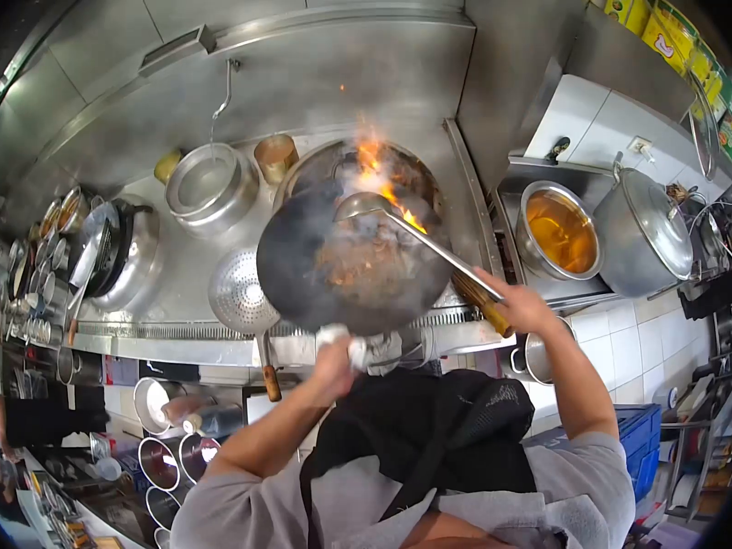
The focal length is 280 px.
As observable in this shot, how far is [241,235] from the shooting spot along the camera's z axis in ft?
3.104

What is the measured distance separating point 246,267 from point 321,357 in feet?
1.636

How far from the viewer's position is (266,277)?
23.27 inches

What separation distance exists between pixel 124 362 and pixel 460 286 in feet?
6.870

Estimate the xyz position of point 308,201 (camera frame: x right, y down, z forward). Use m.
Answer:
(-0.152, -0.193, 0.715)

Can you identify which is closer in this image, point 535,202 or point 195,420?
point 195,420

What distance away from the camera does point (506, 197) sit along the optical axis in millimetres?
807

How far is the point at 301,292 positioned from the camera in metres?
0.621

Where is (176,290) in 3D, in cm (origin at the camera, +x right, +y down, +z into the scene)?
(-70.1, 5.8, 87.2)

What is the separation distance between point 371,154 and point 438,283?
0.335m

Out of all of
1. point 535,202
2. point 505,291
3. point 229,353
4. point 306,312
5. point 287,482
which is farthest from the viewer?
point 229,353

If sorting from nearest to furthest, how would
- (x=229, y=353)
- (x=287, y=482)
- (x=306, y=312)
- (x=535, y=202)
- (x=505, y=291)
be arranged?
1. (x=287, y=482)
2. (x=505, y=291)
3. (x=306, y=312)
4. (x=535, y=202)
5. (x=229, y=353)

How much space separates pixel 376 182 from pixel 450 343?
469 mm

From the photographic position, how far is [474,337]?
2.365 ft

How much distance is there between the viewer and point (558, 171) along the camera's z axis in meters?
0.742

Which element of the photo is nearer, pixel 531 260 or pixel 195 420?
pixel 195 420

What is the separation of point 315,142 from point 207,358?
2.904 ft

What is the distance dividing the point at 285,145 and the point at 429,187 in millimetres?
527

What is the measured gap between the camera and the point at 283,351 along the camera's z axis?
736 mm

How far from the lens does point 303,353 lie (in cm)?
71.7

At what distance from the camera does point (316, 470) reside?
0.239m

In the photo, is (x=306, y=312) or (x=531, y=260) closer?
(x=306, y=312)

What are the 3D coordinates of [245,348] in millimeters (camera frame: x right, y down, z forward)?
(-344, 213, 734)
